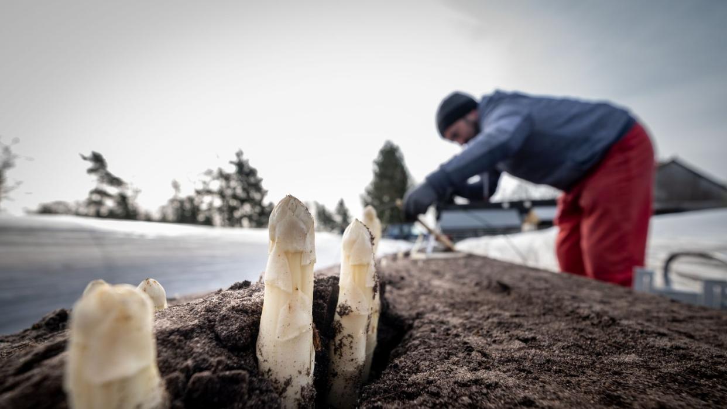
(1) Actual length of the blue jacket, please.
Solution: About 0.89 meters
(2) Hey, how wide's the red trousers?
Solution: About 0.38 meters
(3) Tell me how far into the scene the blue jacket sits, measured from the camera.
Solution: About 1.28 meters
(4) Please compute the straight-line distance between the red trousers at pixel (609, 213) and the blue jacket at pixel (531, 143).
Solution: About 0.41 meters
